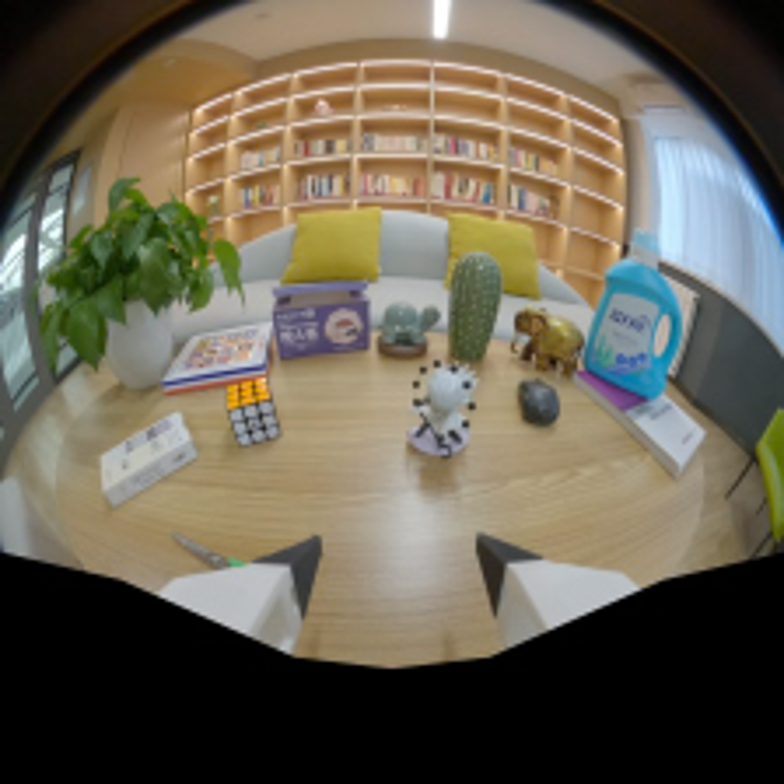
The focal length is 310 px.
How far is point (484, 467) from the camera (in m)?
0.306
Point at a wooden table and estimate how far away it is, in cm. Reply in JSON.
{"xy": [351, 498], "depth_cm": 27.1}
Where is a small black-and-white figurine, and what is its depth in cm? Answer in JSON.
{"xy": [442, 407], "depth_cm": 27.8}
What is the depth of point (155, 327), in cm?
39.2
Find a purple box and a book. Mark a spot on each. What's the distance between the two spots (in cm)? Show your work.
Purple box: pixel (320, 323), depth ≈ 48.3 cm
Book: pixel (218, 355), depth ≈ 46.1 cm
Gap in the image plane ≈ 18.5 cm
Depth gap = 48.3 - 46.1 = 2.2 cm
Straight-line distance = √(gap in the image plane² + depth gap²) = √(18.5² + 2.2²) = 18.6 cm
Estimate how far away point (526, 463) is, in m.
0.309
